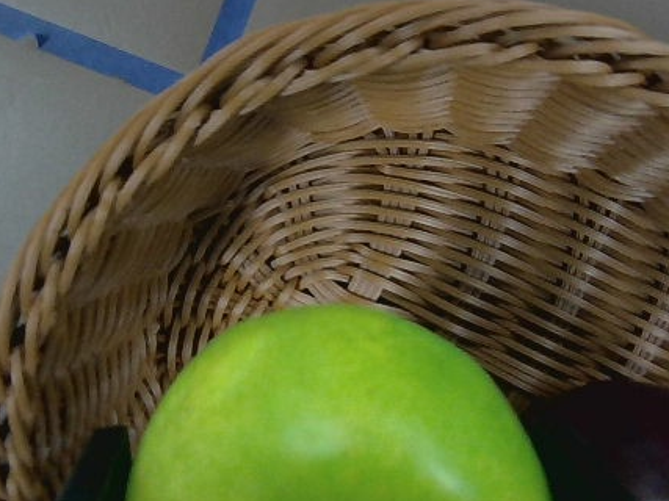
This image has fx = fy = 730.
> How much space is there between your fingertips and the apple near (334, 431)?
0.019 m
